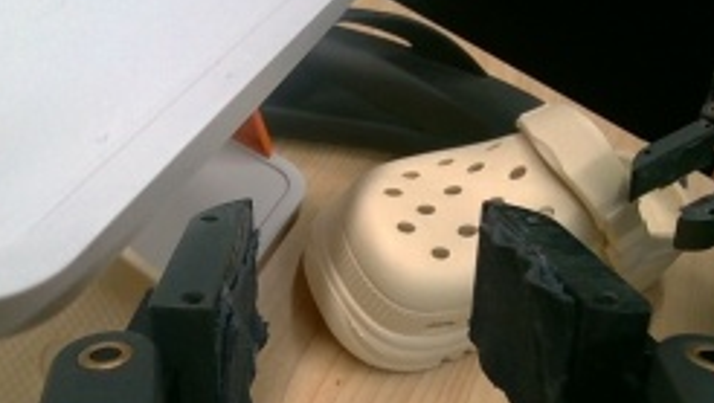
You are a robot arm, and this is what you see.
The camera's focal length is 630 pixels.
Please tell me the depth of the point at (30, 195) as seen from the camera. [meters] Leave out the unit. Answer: 0.106
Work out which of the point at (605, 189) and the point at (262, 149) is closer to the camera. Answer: point at (605, 189)
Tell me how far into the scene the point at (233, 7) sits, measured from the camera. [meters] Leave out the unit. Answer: 0.164
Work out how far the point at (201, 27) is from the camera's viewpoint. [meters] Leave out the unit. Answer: 0.154
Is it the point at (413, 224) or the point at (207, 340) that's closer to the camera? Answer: point at (207, 340)
